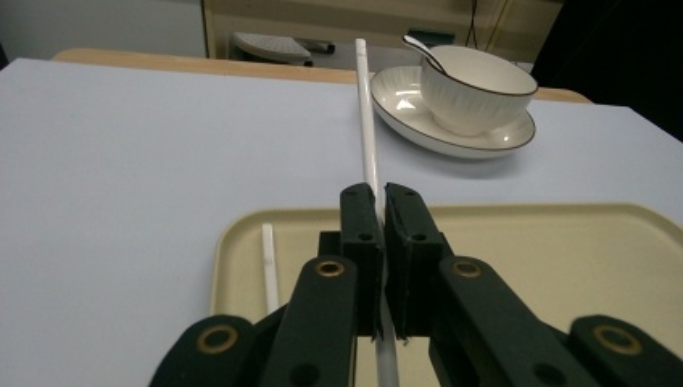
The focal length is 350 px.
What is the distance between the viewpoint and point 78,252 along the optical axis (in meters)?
0.20

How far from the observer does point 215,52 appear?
134.1 centimetres

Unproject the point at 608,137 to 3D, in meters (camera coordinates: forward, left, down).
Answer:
(0.439, -0.341, -0.070)

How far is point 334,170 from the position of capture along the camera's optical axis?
30.1 cm

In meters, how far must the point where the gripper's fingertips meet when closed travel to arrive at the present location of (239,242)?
0.14

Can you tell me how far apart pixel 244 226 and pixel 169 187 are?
0.07 m

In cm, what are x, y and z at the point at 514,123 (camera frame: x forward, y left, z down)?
(36.6, -18.4, -7.3)

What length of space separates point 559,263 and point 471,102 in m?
0.15

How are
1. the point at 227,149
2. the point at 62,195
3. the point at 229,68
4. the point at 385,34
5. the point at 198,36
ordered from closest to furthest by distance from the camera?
the point at 62,195 < the point at 227,149 < the point at 229,68 < the point at 198,36 < the point at 385,34

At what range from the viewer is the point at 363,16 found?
133.1 cm

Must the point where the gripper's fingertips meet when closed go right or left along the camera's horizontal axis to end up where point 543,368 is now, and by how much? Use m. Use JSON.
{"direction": "right", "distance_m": 0.017}

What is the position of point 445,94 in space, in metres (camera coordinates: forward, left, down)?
(0.322, -0.097, -0.091)

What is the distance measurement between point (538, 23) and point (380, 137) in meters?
1.39

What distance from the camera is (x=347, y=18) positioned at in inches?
52.28

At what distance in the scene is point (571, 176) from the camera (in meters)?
0.36

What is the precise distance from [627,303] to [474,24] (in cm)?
139.1

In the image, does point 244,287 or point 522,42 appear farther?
point 522,42

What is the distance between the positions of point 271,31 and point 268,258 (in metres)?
1.31

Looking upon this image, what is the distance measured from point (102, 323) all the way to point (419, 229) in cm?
17.7

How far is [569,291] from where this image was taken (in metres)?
0.24

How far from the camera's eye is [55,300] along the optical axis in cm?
18.0

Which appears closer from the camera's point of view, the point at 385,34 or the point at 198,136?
the point at 198,136

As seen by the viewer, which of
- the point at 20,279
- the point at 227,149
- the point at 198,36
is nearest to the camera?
the point at 20,279

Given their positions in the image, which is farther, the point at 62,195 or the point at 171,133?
the point at 171,133

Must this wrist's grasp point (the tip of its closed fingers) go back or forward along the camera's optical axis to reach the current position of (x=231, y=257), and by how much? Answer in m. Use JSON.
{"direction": "forward", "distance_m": 0.100}

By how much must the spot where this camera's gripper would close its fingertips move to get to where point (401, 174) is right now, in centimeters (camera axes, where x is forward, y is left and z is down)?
(19.9, -4.4, -2.3)

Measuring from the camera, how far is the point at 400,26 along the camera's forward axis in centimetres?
137.0
